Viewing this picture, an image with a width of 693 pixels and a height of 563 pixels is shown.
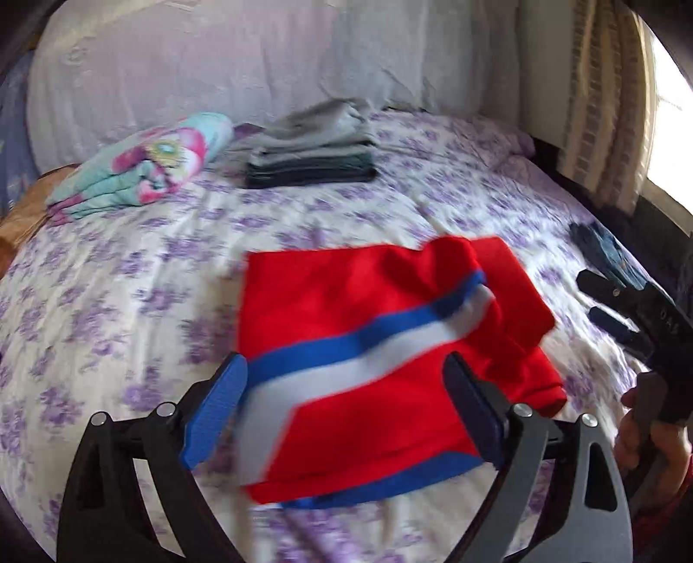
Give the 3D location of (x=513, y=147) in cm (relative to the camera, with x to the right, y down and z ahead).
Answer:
(54.8, -44.0, 65.1)

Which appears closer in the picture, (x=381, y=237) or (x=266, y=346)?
(x=266, y=346)

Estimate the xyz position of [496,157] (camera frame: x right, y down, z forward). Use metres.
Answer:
(0.477, -0.397, 0.672)

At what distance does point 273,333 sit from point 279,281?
0.152 feet

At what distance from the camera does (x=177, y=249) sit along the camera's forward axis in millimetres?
288

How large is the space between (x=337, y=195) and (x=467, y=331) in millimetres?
321

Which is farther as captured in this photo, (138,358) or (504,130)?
(504,130)

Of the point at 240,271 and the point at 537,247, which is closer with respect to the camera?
the point at 240,271

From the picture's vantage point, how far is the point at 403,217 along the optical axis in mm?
363

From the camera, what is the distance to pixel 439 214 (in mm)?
392

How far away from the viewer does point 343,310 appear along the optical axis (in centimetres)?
17.8

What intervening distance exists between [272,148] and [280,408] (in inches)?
17.84

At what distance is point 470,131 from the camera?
0.702 meters

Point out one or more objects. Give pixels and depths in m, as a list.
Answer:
- bed [129,282]: 0.218 m

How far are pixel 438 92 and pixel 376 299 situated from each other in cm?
82.7

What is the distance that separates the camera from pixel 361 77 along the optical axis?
60.8 cm

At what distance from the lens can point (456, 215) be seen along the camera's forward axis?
15.60 inches

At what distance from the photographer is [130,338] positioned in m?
0.176
